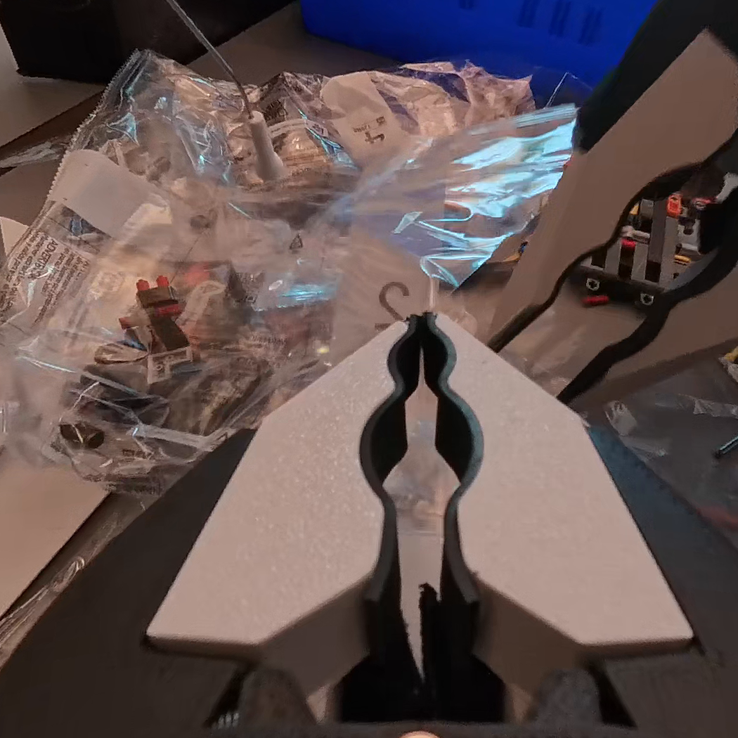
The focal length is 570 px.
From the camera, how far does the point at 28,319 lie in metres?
0.243

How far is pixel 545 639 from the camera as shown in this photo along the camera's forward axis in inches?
2.44

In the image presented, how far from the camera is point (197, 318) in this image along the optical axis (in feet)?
0.831

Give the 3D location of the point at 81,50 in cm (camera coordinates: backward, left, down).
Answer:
(-38.7, 18.0, -20.3)

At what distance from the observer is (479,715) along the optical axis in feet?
0.579

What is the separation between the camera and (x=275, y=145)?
1.106 ft

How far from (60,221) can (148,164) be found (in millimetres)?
65

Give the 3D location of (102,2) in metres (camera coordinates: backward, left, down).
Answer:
(-0.365, 0.158, -0.221)

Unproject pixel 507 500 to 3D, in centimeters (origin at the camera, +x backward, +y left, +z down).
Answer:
(-7.9, -2.0, 1.9)

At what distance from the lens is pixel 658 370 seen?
0.521 feet

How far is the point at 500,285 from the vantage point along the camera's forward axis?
0.319m

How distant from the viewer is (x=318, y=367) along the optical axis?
0.245 metres

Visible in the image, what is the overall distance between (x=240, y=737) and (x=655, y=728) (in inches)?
1.56

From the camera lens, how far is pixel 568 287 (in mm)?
324
